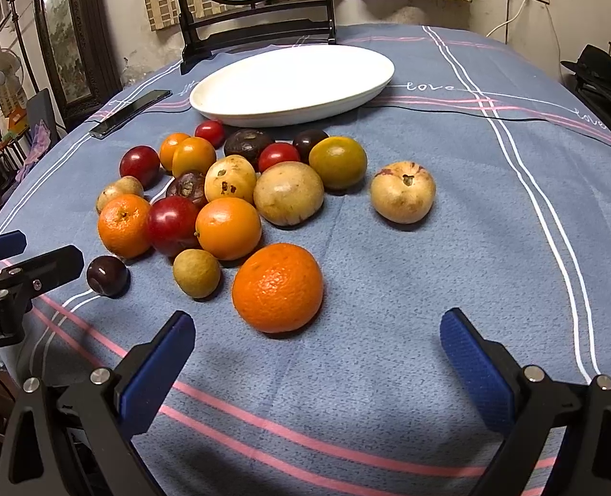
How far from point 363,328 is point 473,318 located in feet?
0.186

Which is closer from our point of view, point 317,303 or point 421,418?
point 421,418

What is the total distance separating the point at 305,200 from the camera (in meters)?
0.175

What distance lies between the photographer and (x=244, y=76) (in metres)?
0.385

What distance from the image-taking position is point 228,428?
0.108m

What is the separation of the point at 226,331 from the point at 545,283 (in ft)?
0.588

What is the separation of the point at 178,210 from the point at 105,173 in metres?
0.206

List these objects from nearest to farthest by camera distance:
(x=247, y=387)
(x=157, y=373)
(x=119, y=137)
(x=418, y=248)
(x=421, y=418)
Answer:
(x=157, y=373)
(x=421, y=418)
(x=247, y=387)
(x=418, y=248)
(x=119, y=137)

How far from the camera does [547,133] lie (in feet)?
0.706

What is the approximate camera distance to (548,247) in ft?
0.464

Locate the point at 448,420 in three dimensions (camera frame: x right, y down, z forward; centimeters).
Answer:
(5.8, 7.4, 9.8)

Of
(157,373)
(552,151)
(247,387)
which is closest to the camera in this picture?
(157,373)

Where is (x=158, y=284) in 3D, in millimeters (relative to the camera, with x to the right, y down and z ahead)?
(-93, 25, 170)

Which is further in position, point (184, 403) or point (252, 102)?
point (252, 102)

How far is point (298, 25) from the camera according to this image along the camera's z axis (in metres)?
0.509

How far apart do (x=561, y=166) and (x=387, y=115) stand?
0.603 ft

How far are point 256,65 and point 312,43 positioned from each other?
0.246 m

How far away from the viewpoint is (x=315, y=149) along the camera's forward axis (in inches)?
7.85

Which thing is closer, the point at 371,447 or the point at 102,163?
the point at 371,447

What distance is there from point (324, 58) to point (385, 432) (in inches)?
17.97

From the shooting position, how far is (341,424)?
106 millimetres

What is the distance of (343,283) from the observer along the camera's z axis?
0.156m

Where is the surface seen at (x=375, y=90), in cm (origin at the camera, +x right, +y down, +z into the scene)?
(6.7, -15.3, 25.4)
